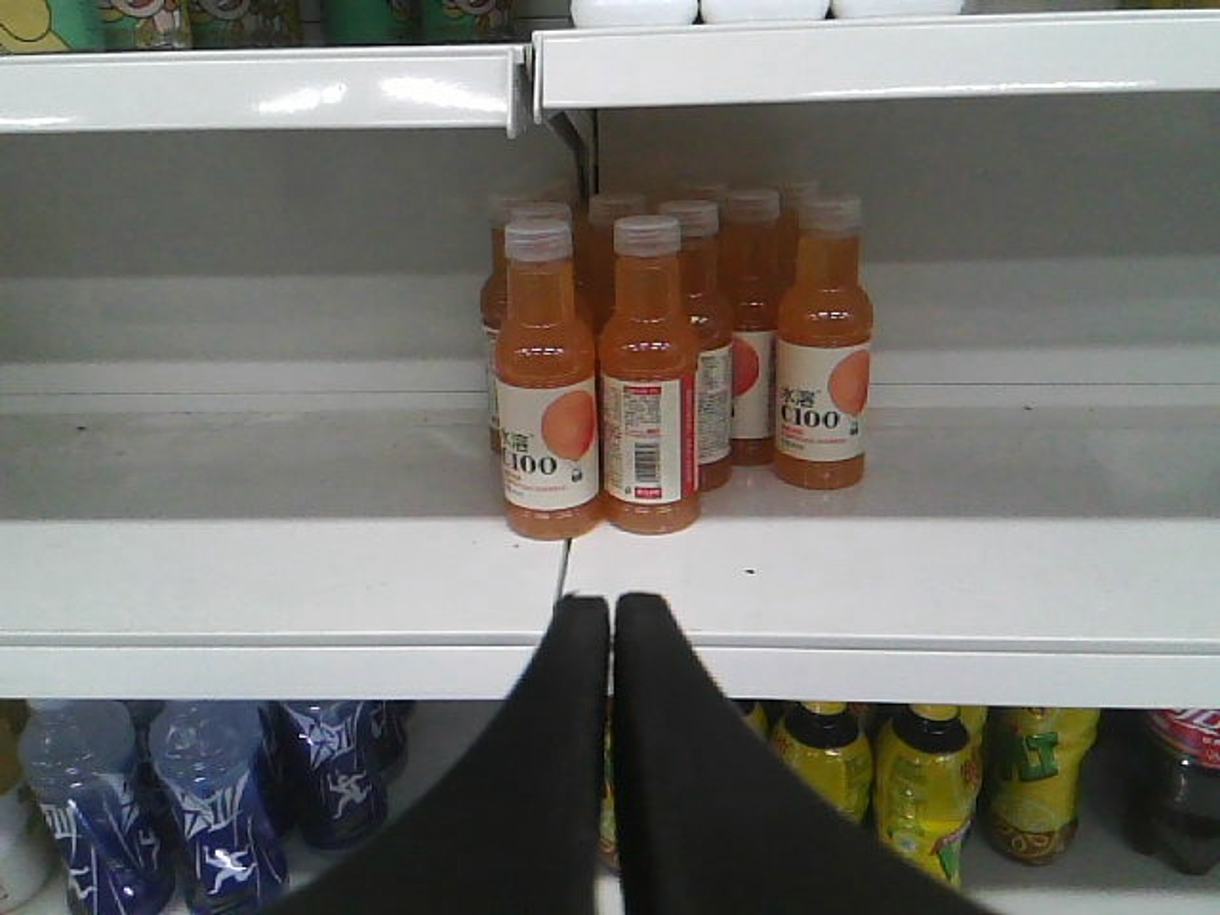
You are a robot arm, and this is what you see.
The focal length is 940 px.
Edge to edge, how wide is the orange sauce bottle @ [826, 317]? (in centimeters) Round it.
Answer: 6
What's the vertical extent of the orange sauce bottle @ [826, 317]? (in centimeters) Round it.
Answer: 19
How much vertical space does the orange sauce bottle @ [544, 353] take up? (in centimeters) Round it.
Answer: 19
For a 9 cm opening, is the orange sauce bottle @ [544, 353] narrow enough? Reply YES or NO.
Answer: YES
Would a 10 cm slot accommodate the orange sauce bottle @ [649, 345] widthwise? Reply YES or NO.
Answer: YES
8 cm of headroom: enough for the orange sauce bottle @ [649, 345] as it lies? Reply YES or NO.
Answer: NO
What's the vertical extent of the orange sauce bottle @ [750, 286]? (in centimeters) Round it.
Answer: 19
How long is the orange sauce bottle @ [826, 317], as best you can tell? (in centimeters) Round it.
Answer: 19
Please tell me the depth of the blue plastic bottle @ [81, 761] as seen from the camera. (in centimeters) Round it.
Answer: 63
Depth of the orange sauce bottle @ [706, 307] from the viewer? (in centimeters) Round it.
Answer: 61
